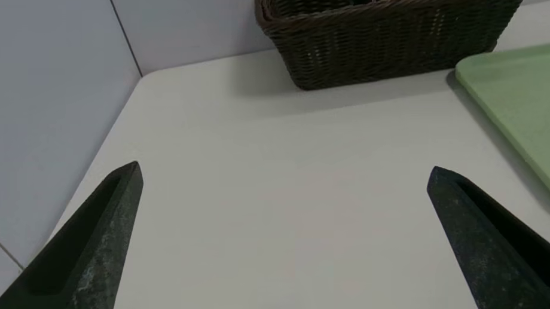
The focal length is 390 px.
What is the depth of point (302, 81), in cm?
46.3
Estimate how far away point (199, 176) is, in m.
0.39
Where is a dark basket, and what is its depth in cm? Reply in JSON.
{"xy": [382, 36], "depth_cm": 41.1}
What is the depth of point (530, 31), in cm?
46.7
